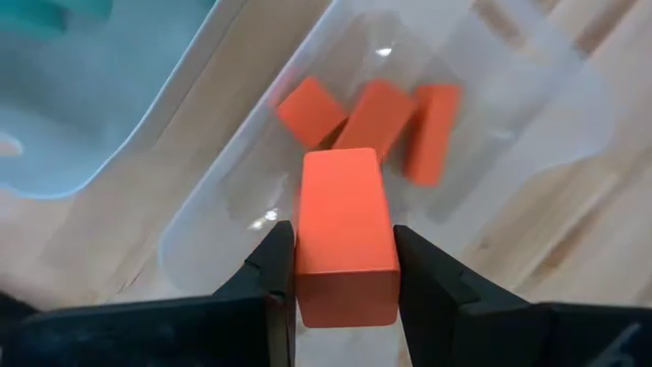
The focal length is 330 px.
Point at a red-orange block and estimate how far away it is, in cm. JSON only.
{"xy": [347, 258], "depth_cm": 9.0}
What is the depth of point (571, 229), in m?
0.265
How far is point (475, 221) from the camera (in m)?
0.254
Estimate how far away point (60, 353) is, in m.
0.036
